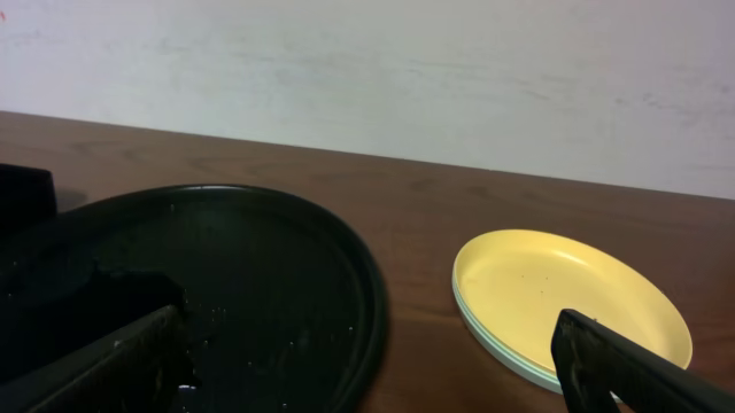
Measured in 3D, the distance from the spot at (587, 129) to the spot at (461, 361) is seventeen inches.
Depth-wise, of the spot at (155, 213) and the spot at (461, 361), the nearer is the spot at (461, 361).
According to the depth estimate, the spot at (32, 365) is ten inches from the camera.
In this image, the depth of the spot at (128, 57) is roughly twenty-three inches.
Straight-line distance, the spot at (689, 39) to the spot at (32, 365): thirty inches.
